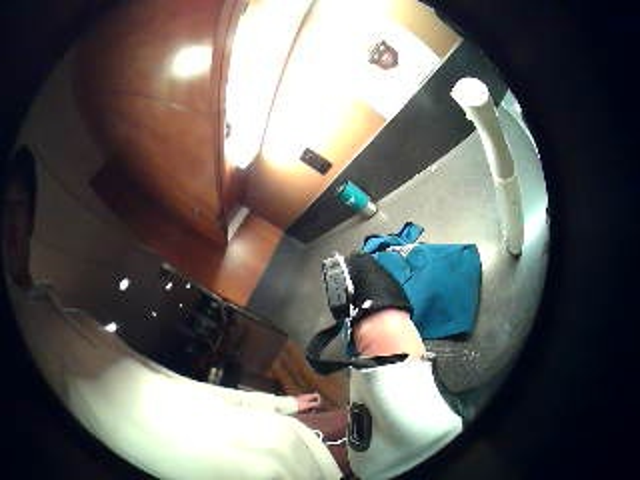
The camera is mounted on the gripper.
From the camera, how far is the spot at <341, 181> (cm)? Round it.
About 59 centimetres.
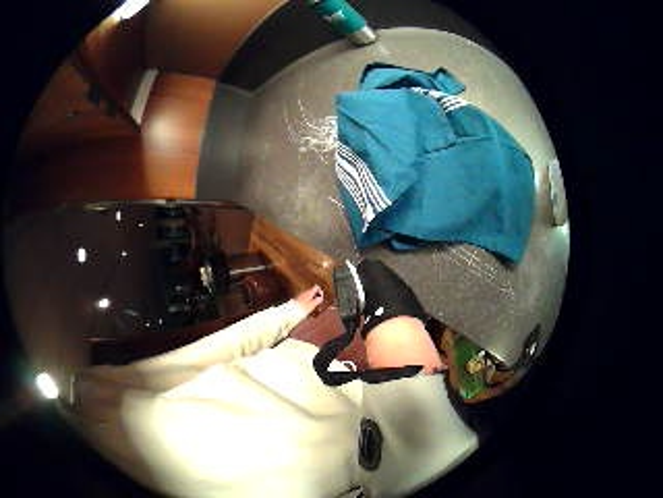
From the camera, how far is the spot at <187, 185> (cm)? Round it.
About 66 centimetres.
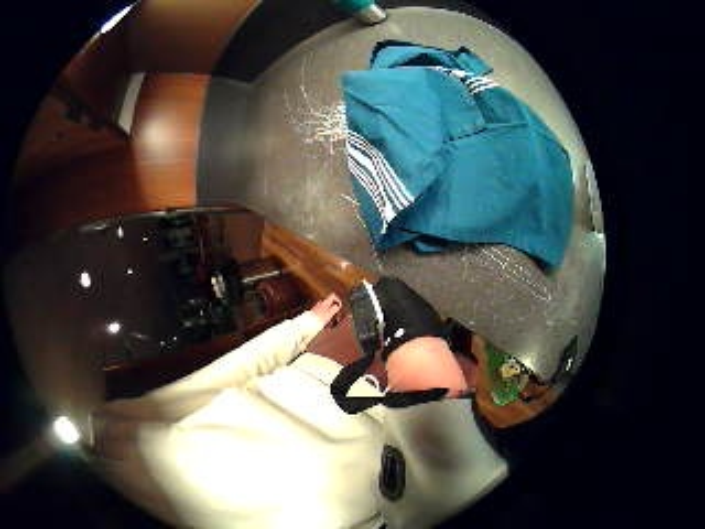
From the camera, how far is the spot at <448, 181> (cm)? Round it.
About 16 centimetres.
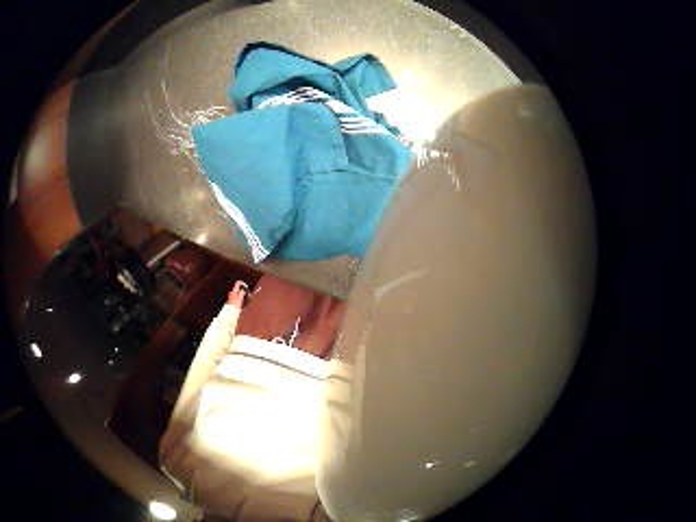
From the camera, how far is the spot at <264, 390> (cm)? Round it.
About 25 centimetres.
